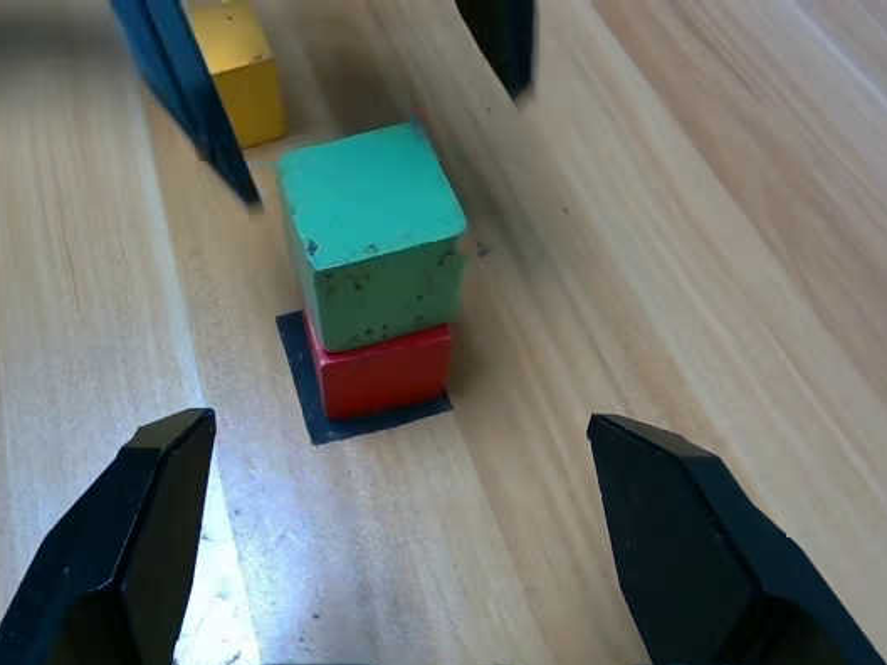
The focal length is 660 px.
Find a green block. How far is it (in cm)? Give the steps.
Position in the image: (377, 217)
Endpoints: (354, 136), (403, 333)
Apparent size = sqrt((403 - 354)**2 + (333 - 136)**2) = 203 px
True size ~ 5.8 cm
Distance = focal length * true size / apparent size = 660 * 5.8 / 203 = 18.9 cm
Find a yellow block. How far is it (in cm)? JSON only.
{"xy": [227, 29], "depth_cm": 26.8}
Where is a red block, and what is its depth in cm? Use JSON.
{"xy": [402, 370], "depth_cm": 21.0}
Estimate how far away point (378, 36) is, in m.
0.316
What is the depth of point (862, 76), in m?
0.280
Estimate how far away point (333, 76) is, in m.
0.305
